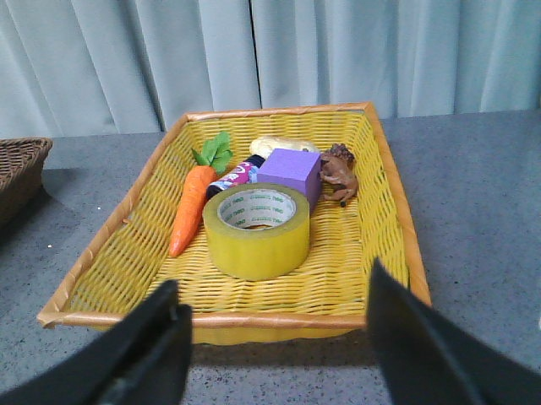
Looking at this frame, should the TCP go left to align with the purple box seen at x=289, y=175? no
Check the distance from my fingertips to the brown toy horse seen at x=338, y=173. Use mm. The fingertips are 413mm from the brown toy horse seen at x=338, y=173.
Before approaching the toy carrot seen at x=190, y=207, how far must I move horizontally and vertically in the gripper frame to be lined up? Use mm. In the gripper frame, pointing the fingers straight at the toy carrot seen at x=190, y=207 calls for a shift of 97mm left and 118mm down.
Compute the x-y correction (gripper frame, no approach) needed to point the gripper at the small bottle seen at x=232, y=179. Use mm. The in-plane displacement from the gripper axis to the small bottle seen at x=232, y=179 amounts to 48mm left and 90mm down.
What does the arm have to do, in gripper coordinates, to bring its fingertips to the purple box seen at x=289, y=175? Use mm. The hand-frame displacement from the fingertips to the purple box seen at x=289, y=175 is 19mm right, 76mm down and 352mm forward.
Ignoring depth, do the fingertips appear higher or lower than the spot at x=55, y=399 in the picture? The fingertips are higher in the picture.
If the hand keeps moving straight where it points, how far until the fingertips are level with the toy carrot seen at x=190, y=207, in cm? 35.6cm from the fingertips.
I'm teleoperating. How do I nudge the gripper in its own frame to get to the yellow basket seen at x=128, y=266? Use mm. In the end effector's own frame, reaching the yellow basket seen at x=128, y=266 takes a move of 140mm left, 137mm down and 254mm forward.
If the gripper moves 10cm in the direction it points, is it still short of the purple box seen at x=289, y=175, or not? yes
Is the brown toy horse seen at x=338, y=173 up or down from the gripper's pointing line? For pointing at the brown toy horse seen at x=338, y=173, the required vertical shift in the gripper's own frame is down.
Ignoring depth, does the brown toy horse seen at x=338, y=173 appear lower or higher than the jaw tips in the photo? The brown toy horse seen at x=338, y=173 is higher in the photo.
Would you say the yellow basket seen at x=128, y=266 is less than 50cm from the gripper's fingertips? yes
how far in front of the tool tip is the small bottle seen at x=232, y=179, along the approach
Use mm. The small bottle seen at x=232, y=179 is 378mm ahead.
